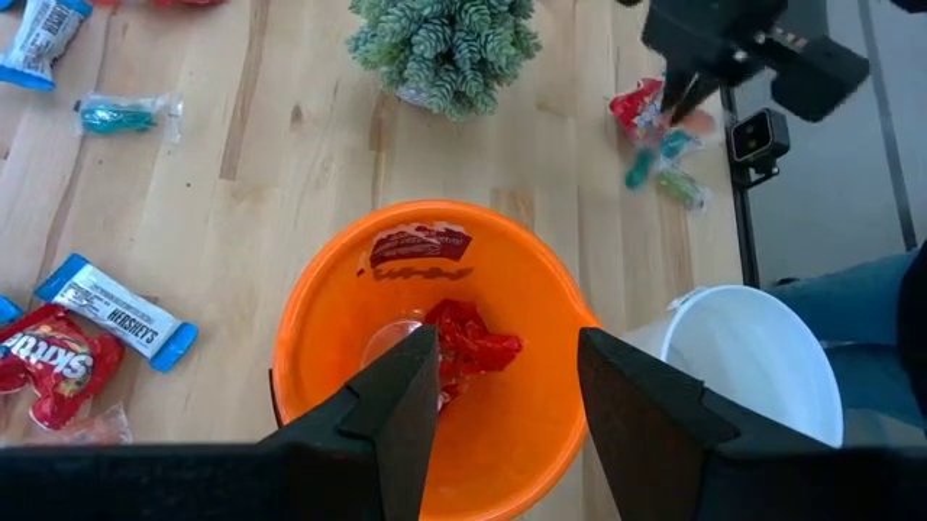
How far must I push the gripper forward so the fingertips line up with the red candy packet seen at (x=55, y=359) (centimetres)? 14.3 cm
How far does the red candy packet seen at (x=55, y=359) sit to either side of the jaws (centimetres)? 25.6 cm left
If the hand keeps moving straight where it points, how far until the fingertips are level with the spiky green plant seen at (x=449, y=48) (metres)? 0.260 m
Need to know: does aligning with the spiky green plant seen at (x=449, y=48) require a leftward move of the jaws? yes
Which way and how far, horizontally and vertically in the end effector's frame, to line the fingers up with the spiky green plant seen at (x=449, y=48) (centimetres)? 2.4 cm left and 8.6 cm up
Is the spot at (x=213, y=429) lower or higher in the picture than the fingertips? lower
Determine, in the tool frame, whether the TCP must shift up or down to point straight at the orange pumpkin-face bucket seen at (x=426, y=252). down
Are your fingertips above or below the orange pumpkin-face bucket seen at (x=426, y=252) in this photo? below
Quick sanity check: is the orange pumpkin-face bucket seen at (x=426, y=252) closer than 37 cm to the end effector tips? yes
